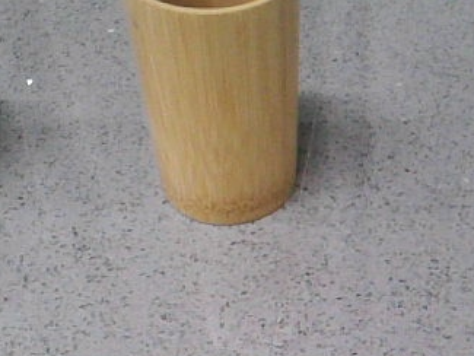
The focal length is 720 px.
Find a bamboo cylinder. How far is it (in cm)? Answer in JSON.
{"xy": [213, 16], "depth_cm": 29.7}
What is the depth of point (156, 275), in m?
0.374
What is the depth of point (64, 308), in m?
0.361
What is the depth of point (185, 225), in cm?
39.5
